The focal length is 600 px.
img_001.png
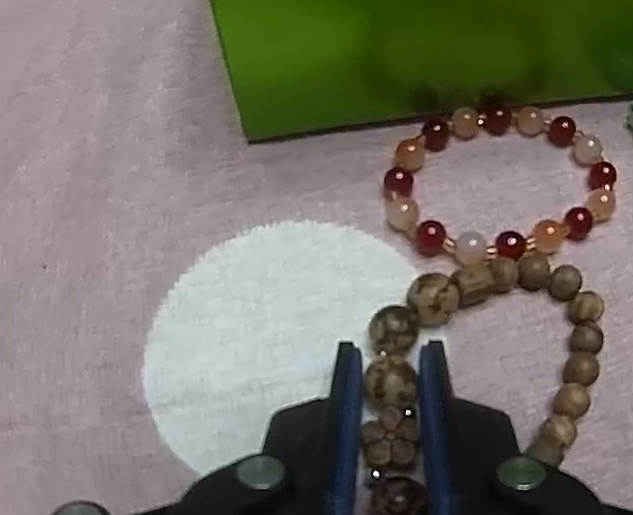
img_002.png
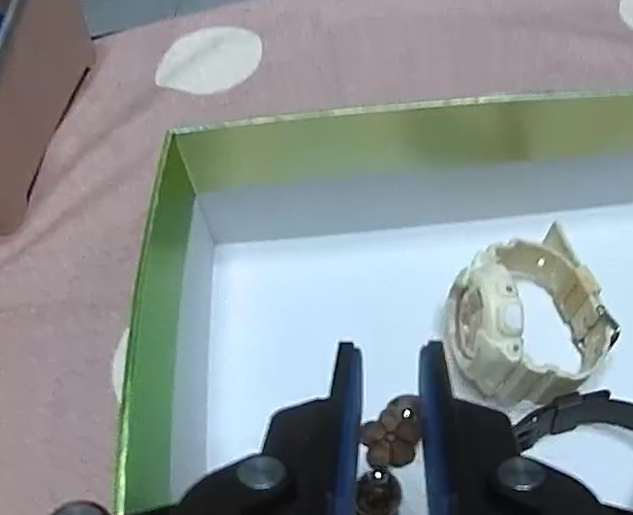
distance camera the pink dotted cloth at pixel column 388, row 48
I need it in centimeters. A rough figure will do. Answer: The distance between the lens and the pink dotted cloth at pixel column 388, row 48 is 35 cm.
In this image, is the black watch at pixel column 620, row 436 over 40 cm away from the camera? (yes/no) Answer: No.
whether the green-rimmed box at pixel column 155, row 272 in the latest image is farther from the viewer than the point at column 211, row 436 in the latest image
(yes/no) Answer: No.
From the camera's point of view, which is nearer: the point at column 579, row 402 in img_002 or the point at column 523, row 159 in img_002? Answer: Depth-wise, of the point at column 579, row 402 in img_002 and the point at column 523, row 159 in img_002, the nearer is the point at column 579, row 402 in img_002.
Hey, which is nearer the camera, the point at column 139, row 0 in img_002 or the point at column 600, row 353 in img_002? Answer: Of the point at column 139, row 0 in img_002 and the point at column 600, row 353 in img_002, the shallower in depth is the point at column 600, row 353 in img_002.
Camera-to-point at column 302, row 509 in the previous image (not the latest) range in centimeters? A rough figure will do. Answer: The photo places the point at column 302, row 509 in the previous image (not the latest) at a depth of 8 cm.
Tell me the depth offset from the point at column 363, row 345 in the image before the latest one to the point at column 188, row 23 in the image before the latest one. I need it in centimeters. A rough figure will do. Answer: From the camera, the point at column 188, row 23 in the image before the latest one is more distant than the point at column 363, row 345 in the image before the latest one by 6 cm.
